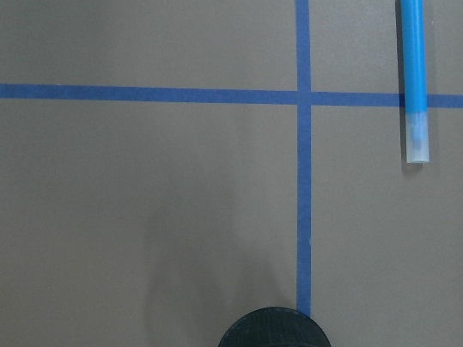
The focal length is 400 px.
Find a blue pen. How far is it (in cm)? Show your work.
Location: (411, 76)
Opposite edges: (404, 73), (425, 72)
Span in pixels = √((425 − 404)² + (73 − 72)²) = 21 px
Real span ≈ 1.5 cm
Depth = focal length × real span / span in pixels = 400 × 1.5 / 21 = 28.6 cm
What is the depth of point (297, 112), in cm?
28.8
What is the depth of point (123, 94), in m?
0.28
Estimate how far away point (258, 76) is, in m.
0.29
